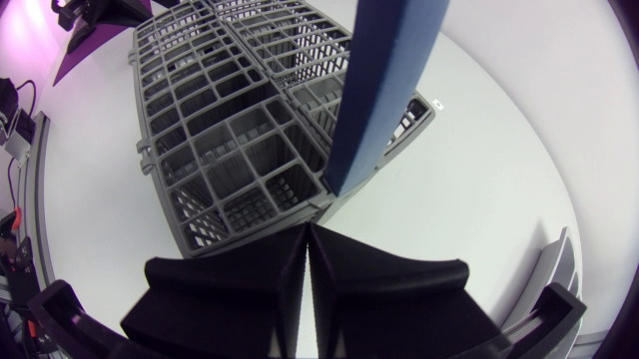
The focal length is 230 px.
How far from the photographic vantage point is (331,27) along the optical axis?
14.1 centimetres

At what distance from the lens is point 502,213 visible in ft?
0.74

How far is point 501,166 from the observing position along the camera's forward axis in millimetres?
259

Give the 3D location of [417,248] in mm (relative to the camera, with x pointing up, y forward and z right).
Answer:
(-81, 200, 108)

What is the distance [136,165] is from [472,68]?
614mm

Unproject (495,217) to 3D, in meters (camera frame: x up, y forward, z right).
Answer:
(-0.066, 0.222, 0.246)

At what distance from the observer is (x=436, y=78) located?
1.052ft

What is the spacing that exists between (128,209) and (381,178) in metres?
0.28

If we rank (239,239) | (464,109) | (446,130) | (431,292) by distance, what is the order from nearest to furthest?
(431,292) < (239,239) < (446,130) < (464,109)

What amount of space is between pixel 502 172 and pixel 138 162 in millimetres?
496

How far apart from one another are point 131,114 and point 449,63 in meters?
0.55

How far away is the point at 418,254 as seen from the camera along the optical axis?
198mm

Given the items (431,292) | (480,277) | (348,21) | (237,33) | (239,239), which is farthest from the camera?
(348,21)

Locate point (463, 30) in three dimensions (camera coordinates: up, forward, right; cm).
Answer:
(32.8, 37.2, 36.4)

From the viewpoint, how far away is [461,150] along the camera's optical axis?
260mm

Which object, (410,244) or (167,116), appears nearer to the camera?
(167,116)

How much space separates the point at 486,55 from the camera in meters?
0.36

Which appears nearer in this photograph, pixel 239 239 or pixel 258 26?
pixel 239 239

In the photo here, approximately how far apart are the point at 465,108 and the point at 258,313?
1.293 ft

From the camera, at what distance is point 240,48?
0.406 feet

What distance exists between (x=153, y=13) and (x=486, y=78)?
0.81 meters

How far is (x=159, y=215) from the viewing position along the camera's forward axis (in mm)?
188

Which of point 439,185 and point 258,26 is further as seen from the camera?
point 439,185
